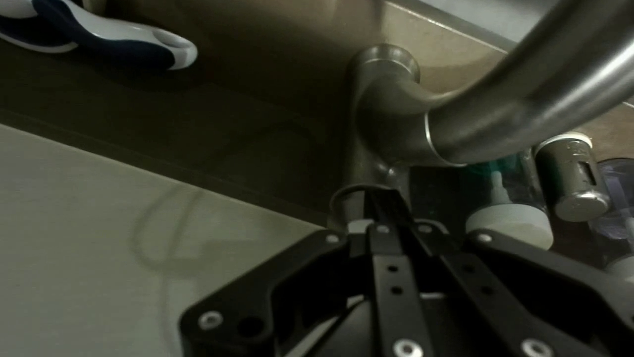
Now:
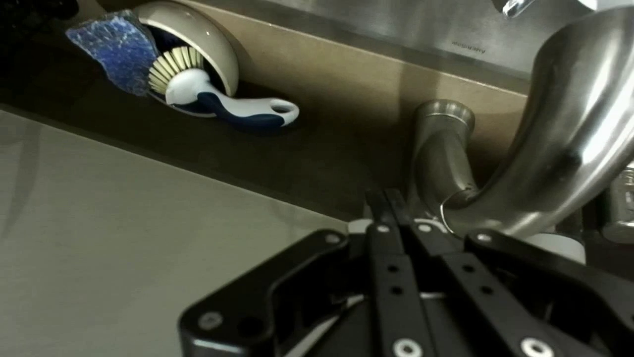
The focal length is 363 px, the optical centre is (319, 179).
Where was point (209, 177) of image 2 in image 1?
[51, 139]
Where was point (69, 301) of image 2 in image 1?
out of view
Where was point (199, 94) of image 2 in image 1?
[37, 0]
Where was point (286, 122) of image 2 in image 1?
[178, 63]
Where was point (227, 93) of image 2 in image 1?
[85, 7]
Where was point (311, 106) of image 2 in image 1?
[213, 53]
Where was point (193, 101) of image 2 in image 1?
[29, 15]
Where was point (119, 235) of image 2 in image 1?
out of view
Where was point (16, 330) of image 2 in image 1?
out of view
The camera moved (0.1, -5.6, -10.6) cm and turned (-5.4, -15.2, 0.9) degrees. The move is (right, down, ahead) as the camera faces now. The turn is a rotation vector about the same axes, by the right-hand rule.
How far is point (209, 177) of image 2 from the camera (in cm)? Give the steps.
Same point in image 1: (51, 139)
Lens distortion: small
Without the rotation = (51, 139) rotated by (5.4, 15.2, -0.9) degrees = (175, 115)
Parallax in y = 115 - 177 = -62 px
Pixels from centre = 115 - 179 = -64 px
Depth = (focal length * move down - pixels from centre * move ahead) / parallax = (363 * (-5.6) - (-64) * (-10.6)) / (-62) = (-2032.8 - 678.4) / (-62) = -2711.2 / (-62) = 43.7 cm
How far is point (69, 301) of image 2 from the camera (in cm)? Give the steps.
Same point in image 1: out of view, so can't triangulate
Depth by eye ~ 37.9 cm
